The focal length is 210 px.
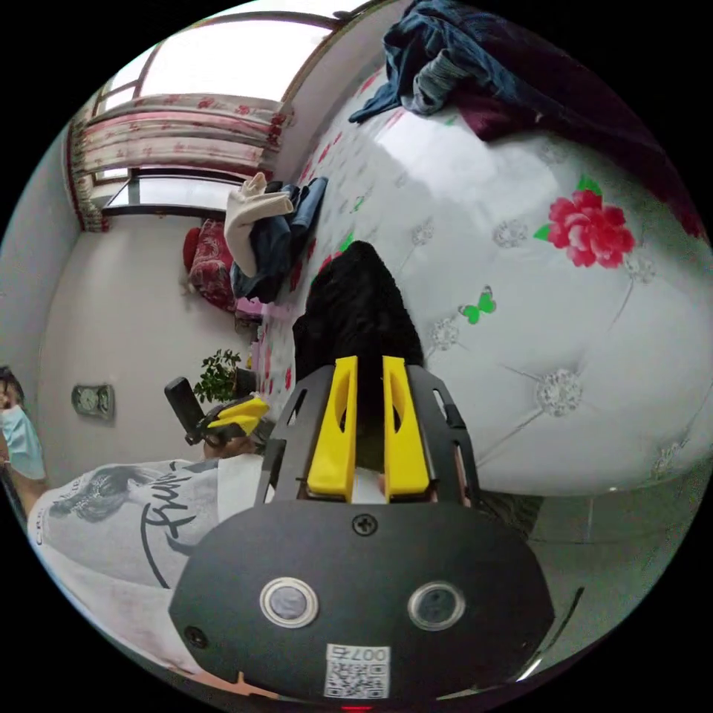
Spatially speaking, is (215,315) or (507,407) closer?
(507,407)

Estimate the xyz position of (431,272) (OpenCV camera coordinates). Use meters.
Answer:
(0.078, -0.099, 0.204)

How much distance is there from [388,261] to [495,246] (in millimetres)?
149

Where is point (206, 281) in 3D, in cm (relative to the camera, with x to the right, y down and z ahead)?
(-117.0, -64.3, 127.2)

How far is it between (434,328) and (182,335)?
2.017 m

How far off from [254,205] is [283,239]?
14.3 cm

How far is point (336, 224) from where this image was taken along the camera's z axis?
0.438 metres

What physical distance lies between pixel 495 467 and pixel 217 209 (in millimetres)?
2067

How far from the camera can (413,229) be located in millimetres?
224

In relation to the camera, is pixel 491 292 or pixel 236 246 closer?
pixel 491 292

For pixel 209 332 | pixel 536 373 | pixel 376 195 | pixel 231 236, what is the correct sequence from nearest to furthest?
pixel 536 373, pixel 376 195, pixel 231 236, pixel 209 332

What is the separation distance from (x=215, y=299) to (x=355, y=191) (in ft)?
5.395

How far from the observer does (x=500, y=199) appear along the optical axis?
12.9 cm

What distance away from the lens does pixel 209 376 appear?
1.152 meters

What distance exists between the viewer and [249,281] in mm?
865

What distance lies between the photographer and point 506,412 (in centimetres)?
13.5

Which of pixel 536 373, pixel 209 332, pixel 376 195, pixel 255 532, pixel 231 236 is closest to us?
pixel 255 532

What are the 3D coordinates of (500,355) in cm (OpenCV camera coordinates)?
(11.1, -0.8, 14.3)

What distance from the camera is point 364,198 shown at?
0.335 meters

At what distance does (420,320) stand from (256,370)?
1.389 metres

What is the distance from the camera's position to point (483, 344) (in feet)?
0.509

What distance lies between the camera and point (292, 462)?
6.6 cm

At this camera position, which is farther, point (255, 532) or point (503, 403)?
point (503, 403)
